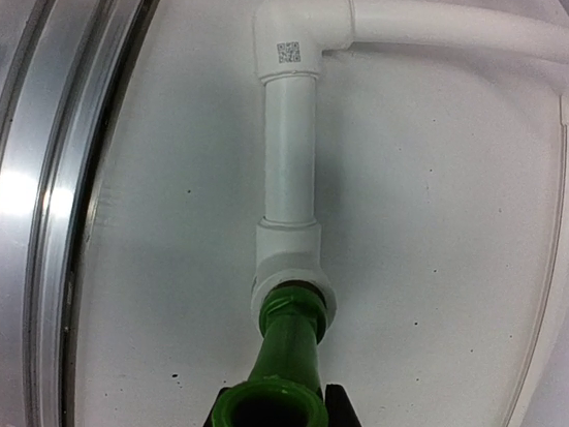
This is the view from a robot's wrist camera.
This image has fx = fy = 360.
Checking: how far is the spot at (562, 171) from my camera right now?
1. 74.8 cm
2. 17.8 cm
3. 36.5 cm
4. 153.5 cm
3. 36.5 cm
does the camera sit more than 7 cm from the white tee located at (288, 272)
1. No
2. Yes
2. Yes
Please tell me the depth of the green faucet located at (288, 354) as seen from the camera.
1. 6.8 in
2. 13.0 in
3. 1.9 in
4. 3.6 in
4. 3.6 in
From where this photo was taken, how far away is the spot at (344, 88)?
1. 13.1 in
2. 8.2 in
2. 8.2 in
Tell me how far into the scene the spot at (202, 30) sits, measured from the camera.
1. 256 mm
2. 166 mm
2. 166 mm
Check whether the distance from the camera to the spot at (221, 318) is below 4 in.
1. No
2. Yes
1. No
